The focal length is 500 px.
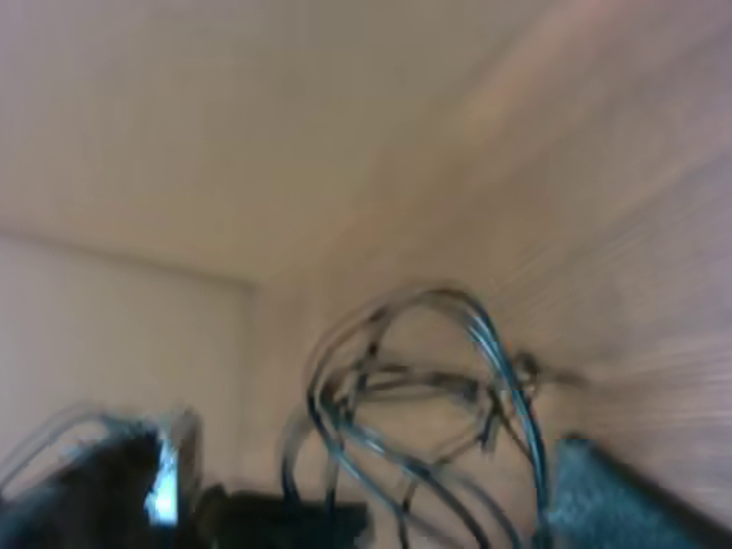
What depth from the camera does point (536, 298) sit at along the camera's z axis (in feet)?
1.50

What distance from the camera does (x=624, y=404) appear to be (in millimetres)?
368

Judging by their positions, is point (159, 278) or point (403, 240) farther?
point (159, 278)

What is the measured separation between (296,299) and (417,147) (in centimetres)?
41.1

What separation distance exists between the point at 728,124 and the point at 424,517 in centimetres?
45.3

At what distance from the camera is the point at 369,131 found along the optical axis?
700mm

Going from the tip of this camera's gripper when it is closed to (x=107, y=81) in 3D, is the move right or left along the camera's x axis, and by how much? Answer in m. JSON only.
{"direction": "left", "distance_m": 0.323}

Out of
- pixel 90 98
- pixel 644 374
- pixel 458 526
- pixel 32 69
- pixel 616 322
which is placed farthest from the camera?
pixel 90 98

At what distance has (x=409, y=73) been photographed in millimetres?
607

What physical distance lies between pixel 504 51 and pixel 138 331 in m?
0.88

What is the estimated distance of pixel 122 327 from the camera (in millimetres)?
1019

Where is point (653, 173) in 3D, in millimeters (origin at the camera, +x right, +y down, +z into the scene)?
(222, -78, 382)

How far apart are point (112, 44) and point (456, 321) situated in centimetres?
50.3

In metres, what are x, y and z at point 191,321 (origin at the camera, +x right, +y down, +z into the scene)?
(-0.389, 0.104, 1.100)

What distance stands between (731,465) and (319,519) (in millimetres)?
253

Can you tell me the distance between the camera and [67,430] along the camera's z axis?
2.986 feet

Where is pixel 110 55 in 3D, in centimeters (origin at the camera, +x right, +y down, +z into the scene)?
(-30.1, -25.8, 57.5)

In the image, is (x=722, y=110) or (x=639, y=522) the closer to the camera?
(x=639, y=522)

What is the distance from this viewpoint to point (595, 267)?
41.0cm

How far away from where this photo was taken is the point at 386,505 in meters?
0.60

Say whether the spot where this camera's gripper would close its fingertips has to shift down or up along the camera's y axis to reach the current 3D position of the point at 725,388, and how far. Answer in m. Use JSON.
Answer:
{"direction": "down", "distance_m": 0.038}

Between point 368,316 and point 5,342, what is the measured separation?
700 millimetres

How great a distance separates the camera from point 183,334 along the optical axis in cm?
108.2

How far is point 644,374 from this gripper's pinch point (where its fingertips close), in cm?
33.5

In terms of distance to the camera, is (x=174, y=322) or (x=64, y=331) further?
(x=174, y=322)

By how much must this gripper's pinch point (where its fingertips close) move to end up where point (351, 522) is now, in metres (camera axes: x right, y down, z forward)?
(-0.007, 0.095, 0.164)

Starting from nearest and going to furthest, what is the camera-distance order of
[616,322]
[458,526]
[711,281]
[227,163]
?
[711,281] → [616,322] → [458,526] → [227,163]
